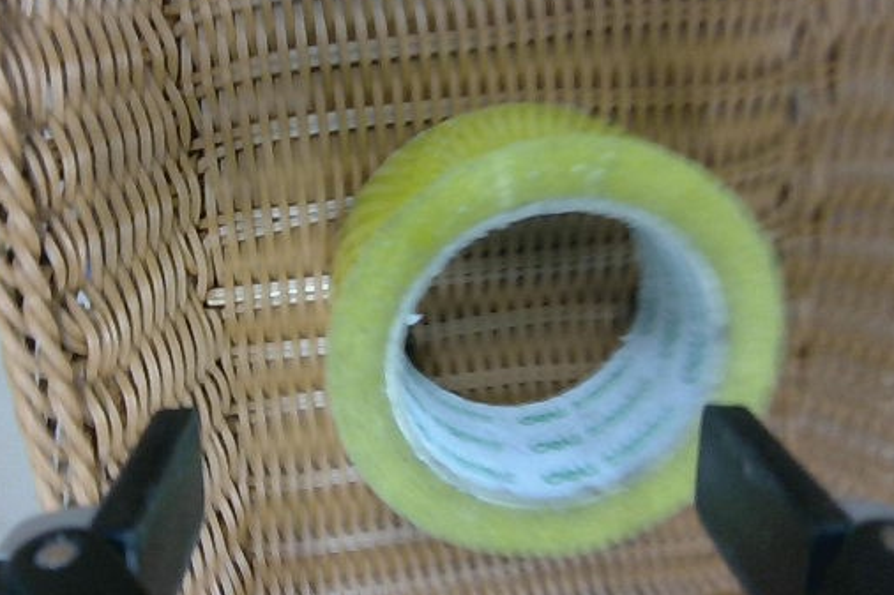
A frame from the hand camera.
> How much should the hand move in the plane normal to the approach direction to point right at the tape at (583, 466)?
right 3.9 cm, then down 3.9 cm
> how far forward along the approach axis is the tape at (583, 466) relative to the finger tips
5.7 cm
